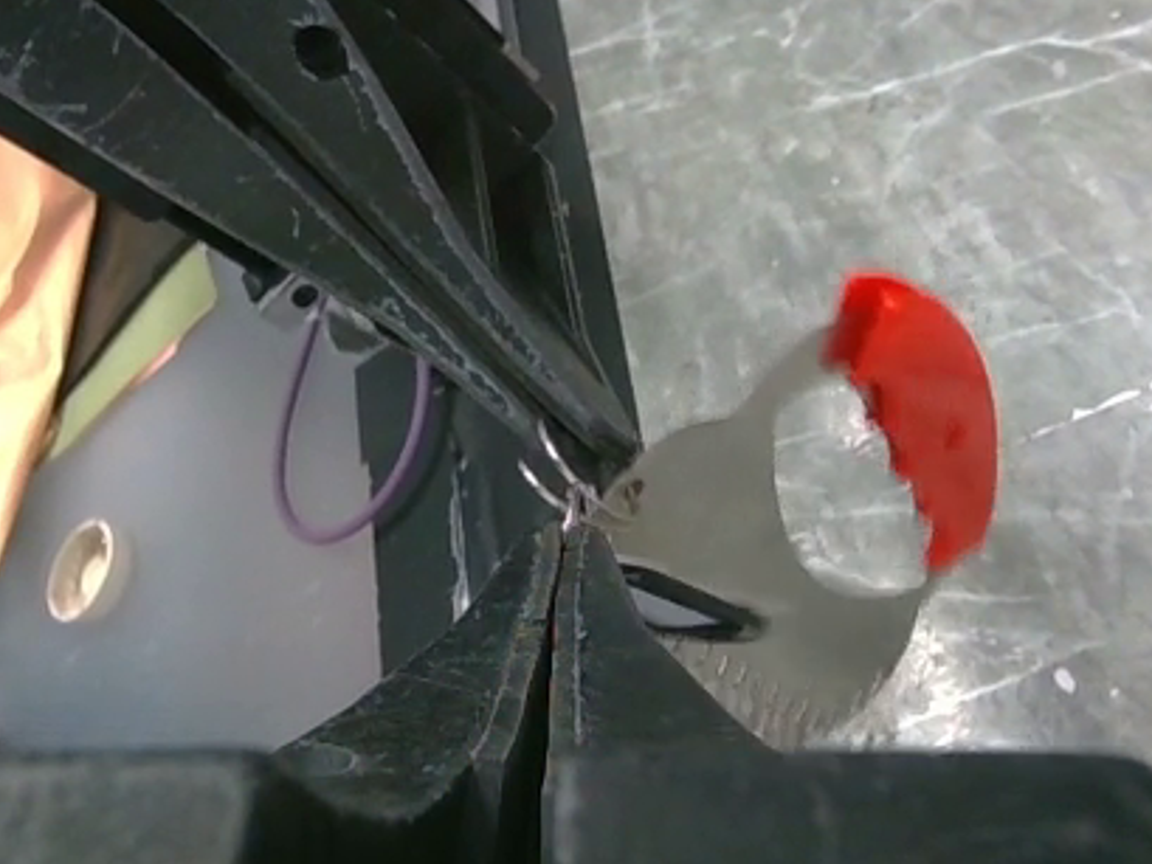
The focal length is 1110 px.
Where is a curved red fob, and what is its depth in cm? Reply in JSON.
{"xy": [902, 347], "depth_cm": 20.8}
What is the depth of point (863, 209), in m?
0.472
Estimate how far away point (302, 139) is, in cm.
17.8
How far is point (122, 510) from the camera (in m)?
0.710
